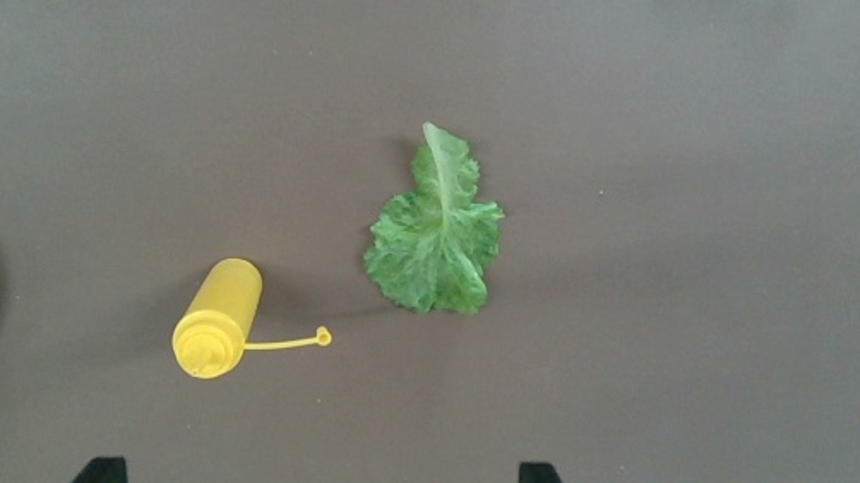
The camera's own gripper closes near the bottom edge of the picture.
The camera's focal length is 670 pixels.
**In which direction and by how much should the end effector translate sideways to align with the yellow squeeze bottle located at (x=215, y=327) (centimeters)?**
left: 8.8 centimeters

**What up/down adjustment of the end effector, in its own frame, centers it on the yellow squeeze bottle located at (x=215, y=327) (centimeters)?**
down: 3.0 centimeters

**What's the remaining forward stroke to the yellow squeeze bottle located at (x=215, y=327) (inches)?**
approx. 10.3 inches

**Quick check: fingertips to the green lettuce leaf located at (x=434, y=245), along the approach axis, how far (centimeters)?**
approx. 40.6 centimeters

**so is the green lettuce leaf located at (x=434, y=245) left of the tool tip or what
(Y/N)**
N

